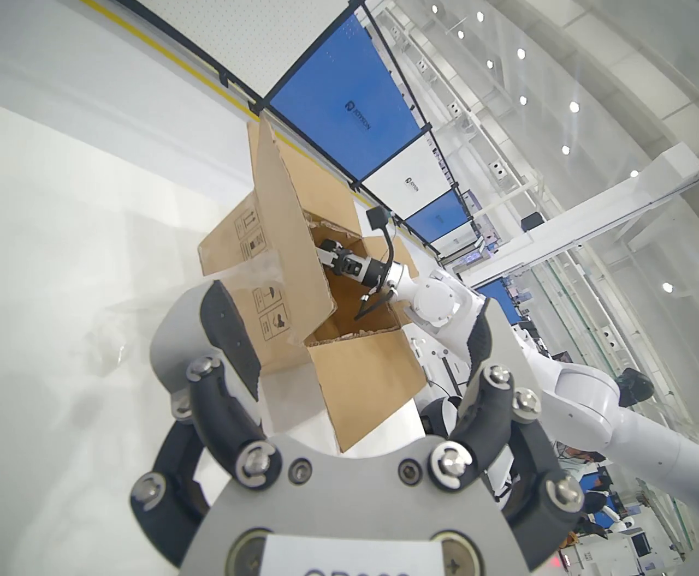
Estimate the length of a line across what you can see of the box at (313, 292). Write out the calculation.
Actual size ≈ 38.0 cm
Edges: (246, 197), (396, 410)
Size in pixels = sqrt((396 - 246)^2 + (410 - 197)^2) = 261 px
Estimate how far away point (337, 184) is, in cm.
58.0
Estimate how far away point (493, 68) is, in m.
7.51
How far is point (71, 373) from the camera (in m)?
0.24
